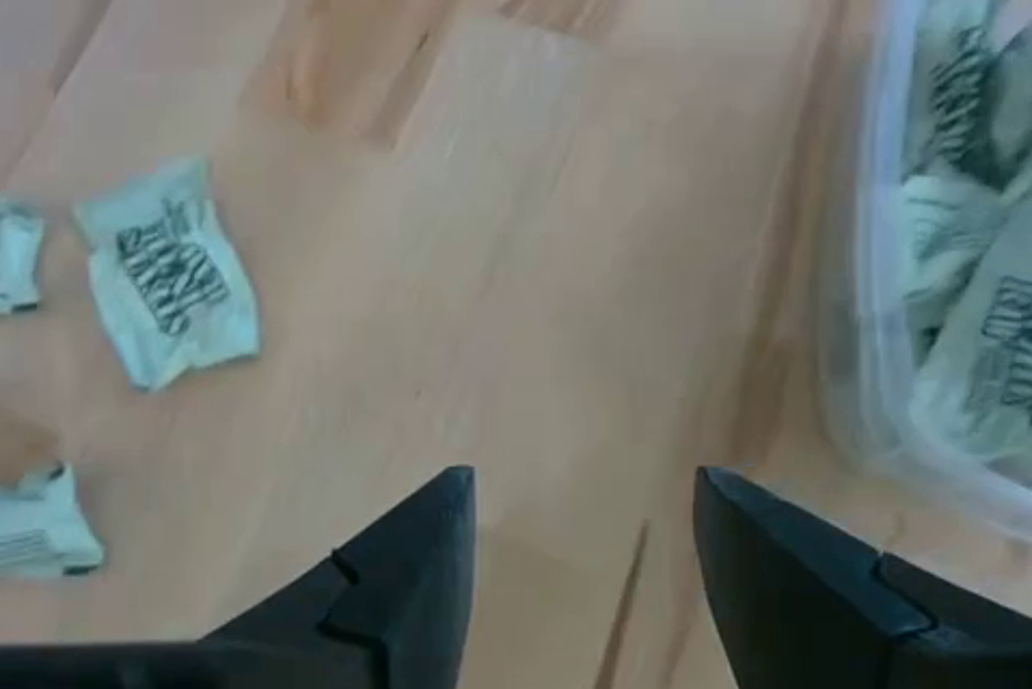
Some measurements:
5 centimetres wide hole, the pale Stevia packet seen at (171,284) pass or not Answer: Yes.
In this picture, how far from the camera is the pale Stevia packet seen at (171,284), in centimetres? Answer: 16.2
